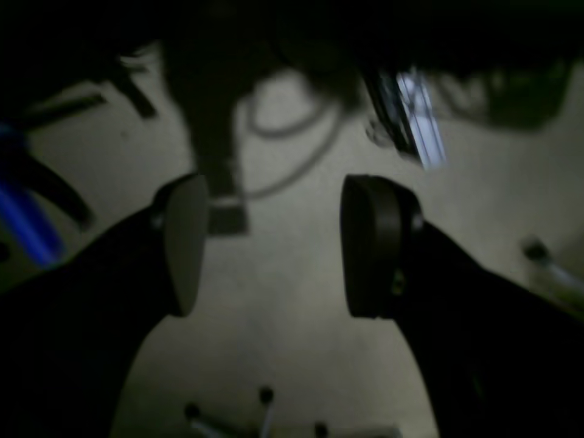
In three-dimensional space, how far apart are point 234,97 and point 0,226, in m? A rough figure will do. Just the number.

0.21

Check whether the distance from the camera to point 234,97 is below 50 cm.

yes

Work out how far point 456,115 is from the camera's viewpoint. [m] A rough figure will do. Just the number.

0.21

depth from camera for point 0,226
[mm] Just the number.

245

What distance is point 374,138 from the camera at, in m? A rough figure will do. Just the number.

0.22

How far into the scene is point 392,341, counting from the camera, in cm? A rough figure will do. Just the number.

28

